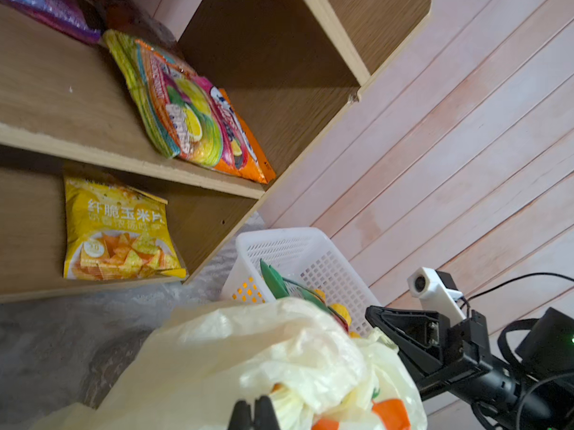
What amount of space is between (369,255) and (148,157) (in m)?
0.60

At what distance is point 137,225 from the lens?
360 millimetres

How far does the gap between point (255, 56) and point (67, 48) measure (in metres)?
0.20

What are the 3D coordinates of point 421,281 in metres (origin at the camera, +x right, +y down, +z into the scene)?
(0.171, 0.082, 0.432)

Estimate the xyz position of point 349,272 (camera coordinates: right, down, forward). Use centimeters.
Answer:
(12.2, 11.1, 66.0)

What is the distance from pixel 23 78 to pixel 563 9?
815 mm

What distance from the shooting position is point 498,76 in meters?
0.66

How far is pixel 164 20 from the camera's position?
1.542ft

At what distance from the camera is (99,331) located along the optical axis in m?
0.29

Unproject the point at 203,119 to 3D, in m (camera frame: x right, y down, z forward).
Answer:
(-0.074, -0.076, 0.271)

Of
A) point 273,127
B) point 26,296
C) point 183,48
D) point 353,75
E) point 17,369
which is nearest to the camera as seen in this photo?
point 17,369

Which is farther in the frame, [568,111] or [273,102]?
[568,111]

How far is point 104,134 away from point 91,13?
0.21 m

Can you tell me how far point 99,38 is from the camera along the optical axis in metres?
0.29

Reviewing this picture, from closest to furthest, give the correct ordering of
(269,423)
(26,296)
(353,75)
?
(269,423)
(26,296)
(353,75)

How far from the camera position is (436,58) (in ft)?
2.33

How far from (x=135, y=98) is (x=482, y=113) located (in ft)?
2.15

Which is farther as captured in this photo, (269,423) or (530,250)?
(530,250)

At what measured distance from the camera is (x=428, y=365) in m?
0.33

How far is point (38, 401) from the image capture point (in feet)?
0.71

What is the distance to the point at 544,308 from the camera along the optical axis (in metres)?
0.61

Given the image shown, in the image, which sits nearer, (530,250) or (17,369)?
(17,369)

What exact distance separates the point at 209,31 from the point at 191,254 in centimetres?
27.8
